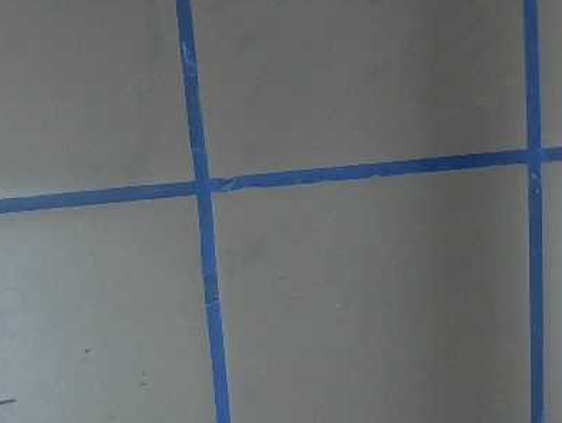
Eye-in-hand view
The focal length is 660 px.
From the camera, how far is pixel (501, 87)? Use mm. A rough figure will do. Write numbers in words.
Four hundred eighty-four millimetres.

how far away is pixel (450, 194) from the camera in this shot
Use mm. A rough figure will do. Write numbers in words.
Four hundred ninety millimetres.

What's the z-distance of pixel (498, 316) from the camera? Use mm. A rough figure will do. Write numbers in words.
Five hundred six millimetres.

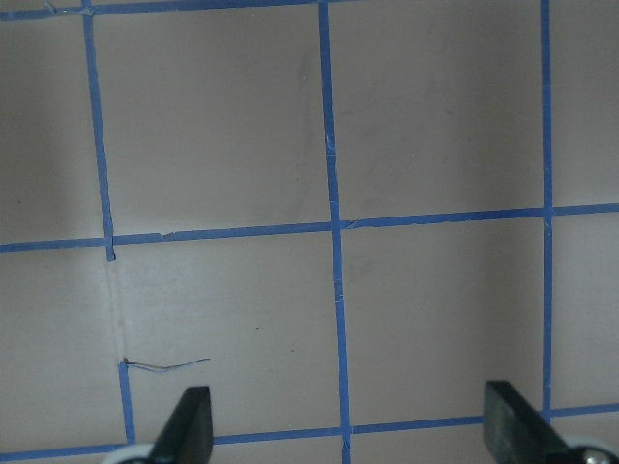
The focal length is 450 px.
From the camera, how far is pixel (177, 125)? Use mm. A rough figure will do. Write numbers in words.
Four hundred seventy-five millimetres.

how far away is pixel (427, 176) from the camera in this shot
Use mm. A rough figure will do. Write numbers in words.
Four hundred ninety-two millimetres.

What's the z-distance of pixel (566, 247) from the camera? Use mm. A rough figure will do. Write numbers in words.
Five hundred nine millimetres.

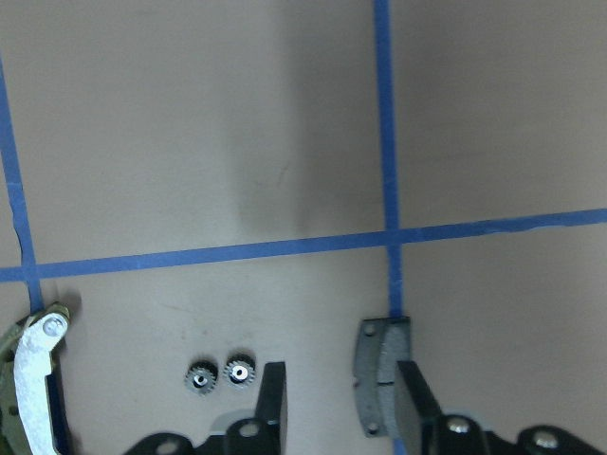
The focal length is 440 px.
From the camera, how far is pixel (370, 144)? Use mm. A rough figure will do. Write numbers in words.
Two hundred eighty-two millimetres.

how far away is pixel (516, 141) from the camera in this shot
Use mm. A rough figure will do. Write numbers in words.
Two hundred eighty-five millimetres.

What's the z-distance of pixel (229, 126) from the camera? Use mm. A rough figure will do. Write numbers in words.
Two hundred seventy-seven millimetres.

